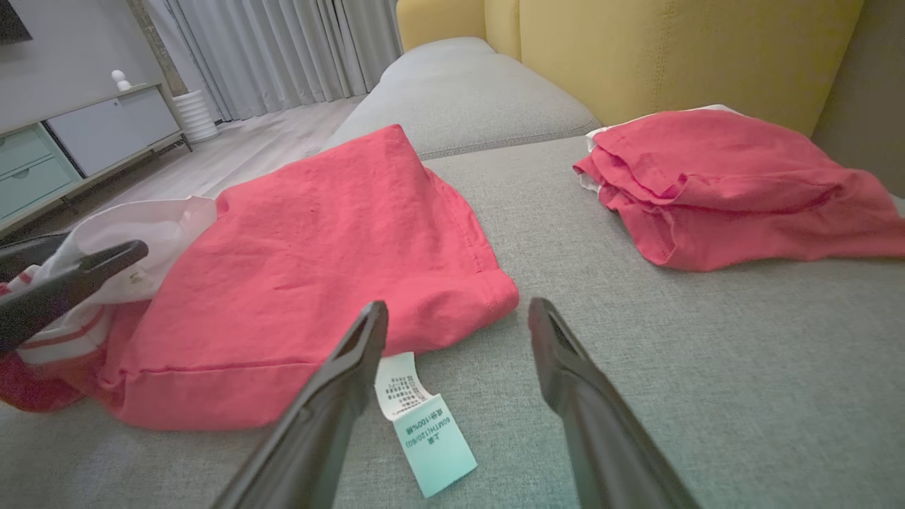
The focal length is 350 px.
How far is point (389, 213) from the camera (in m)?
0.26
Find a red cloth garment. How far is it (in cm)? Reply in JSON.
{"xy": [730, 195], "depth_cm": 18.5}
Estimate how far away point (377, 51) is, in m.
3.17
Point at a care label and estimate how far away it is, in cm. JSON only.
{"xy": [416, 411], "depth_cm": 14.8}
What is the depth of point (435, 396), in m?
0.15
